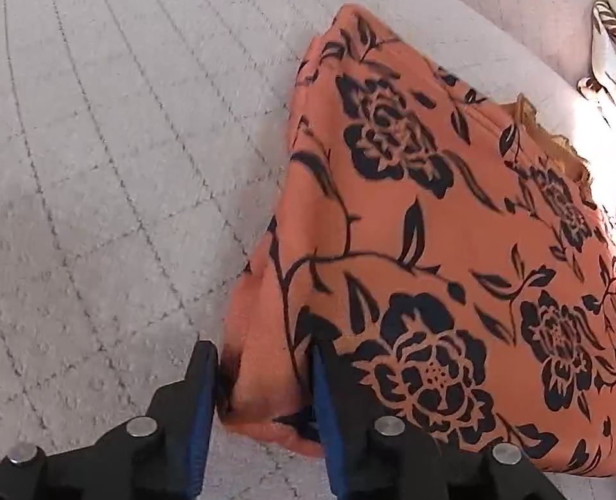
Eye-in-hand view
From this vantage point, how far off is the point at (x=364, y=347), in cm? 15.1 centimetres
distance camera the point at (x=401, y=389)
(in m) 0.152 metres
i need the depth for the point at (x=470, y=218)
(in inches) 8.3 inches
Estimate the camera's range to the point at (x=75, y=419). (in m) 0.112 metres
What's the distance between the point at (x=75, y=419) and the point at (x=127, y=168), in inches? 4.2 inches
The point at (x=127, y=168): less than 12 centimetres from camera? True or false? false
